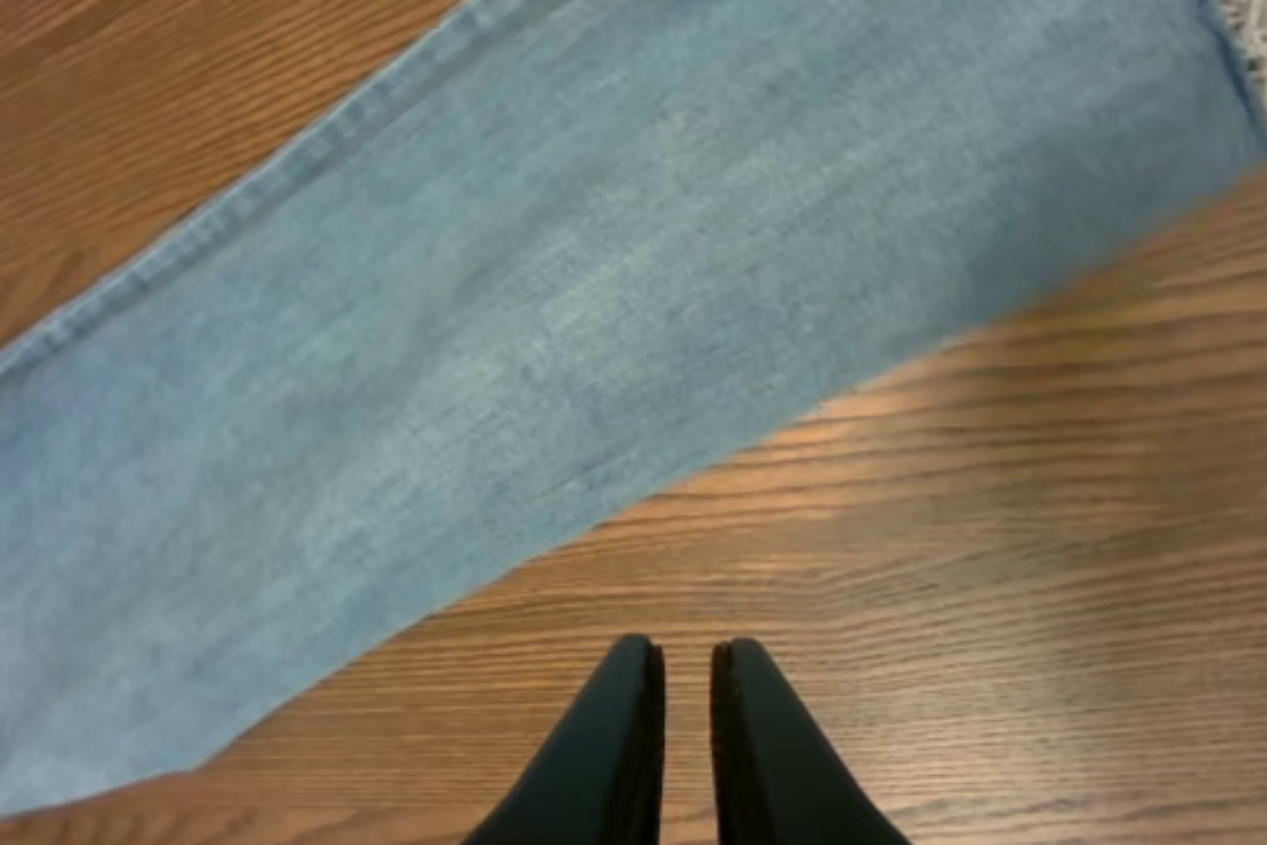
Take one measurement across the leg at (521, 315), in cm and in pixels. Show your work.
Real size: about 18.5 cm
Endpoints: (384, 70), (626, 504)
Size in pixels = sqrt((626 - 384)^2 + (504 - 70)^2) = 497 px
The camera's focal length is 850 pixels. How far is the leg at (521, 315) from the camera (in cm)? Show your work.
Distance = focal length * real size / size in pixels = 850 * 18.5 / 497 = 31.6 cm
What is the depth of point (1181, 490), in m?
0.251
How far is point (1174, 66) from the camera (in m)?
0.232
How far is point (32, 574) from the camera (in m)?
0.444
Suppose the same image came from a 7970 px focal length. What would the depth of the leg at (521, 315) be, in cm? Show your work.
Distance = focal length * real size / size in pixels = 7970 * 18.5 / 497 = 296.7 cm
